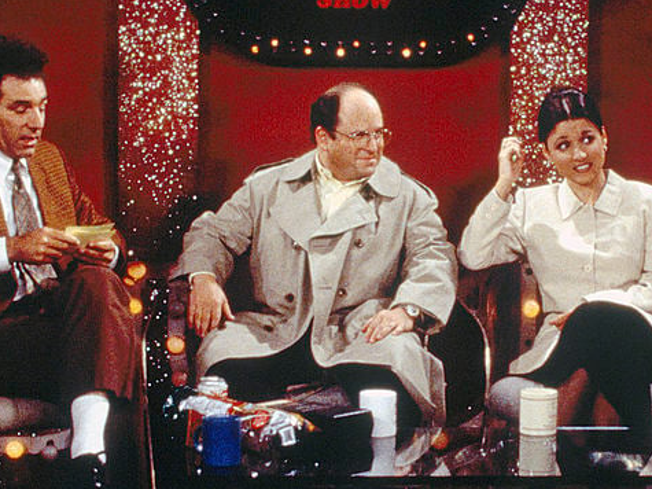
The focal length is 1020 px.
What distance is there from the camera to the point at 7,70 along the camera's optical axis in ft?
12.4

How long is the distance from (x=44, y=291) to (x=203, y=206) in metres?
0.65

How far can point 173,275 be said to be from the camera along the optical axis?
3537 millimetres

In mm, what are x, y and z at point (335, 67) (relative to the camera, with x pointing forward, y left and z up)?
(3809, -41, 645)

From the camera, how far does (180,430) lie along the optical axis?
2885mm

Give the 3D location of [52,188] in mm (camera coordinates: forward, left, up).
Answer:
(3692, 935, 187)

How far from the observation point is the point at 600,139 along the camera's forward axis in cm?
367

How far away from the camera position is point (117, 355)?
315 centimetres

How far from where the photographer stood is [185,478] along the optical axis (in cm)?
251

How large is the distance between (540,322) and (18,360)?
1731 mm

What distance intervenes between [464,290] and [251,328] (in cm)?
77

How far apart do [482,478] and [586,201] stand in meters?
1.54

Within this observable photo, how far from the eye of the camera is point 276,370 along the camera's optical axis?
139 inches

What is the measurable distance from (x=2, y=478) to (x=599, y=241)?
2302mm

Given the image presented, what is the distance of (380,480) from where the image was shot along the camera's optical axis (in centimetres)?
240

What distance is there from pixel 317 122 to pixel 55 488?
1.63 metres

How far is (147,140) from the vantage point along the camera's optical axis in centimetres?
380

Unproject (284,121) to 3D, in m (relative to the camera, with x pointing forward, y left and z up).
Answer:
(3.81, 0.14, 0.45)
